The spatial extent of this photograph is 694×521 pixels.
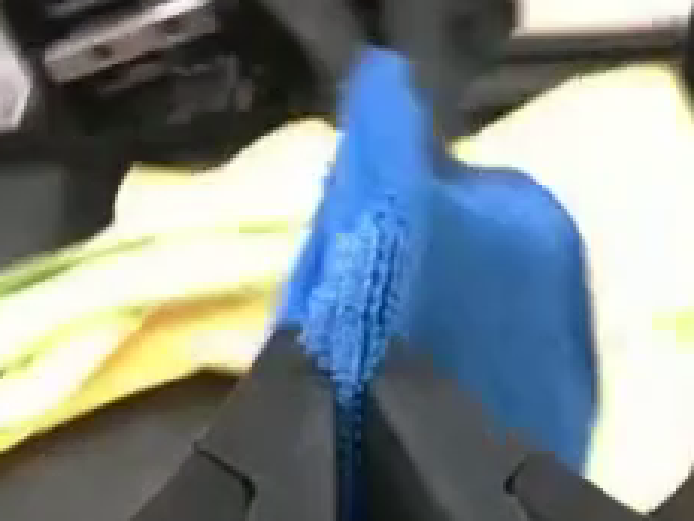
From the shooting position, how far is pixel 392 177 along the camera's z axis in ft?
0.352

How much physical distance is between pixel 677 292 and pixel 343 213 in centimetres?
34.1

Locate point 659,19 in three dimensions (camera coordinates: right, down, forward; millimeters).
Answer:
(186, -145, 601)

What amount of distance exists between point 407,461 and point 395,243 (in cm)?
3.0

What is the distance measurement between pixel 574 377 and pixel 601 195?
337 mm

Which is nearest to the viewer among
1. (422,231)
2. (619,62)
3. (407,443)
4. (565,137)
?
(407,443)

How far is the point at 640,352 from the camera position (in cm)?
40.1

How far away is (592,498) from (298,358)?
34mm

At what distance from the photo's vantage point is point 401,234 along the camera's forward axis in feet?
0.334

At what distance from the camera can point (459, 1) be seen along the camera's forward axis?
220mm

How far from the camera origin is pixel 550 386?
141mm

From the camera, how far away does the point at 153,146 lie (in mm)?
547

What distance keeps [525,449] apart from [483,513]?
0.012 metres

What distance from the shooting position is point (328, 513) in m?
0.067

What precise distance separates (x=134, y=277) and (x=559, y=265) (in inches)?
11.98

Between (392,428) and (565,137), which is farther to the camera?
(565,137)

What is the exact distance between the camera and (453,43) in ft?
0.703

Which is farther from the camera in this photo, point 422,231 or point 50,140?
point 50,140

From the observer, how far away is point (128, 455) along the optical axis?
401 mm

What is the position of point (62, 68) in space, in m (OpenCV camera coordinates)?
(-0.077, -0.052, 0.256)

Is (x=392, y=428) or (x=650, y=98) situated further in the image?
(x=650, y=98)

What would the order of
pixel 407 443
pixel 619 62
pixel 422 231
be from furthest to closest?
pixel 619 62
pixel 422 231
pixel 407 443

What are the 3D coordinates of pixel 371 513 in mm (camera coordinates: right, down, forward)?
(2, 22, 88)
